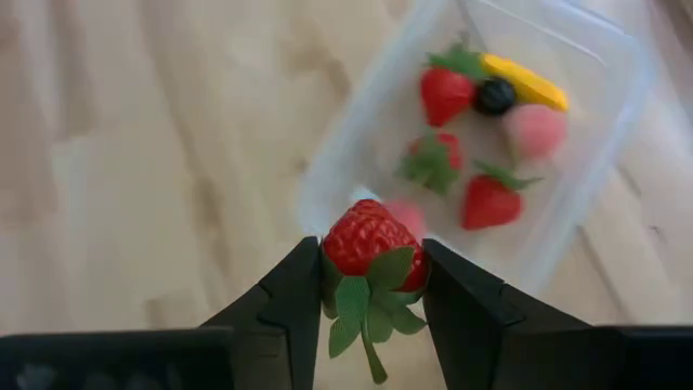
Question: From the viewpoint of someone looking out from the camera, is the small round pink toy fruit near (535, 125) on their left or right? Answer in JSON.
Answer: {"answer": "right"}

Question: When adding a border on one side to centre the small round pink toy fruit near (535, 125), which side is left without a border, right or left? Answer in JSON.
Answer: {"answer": "left"}

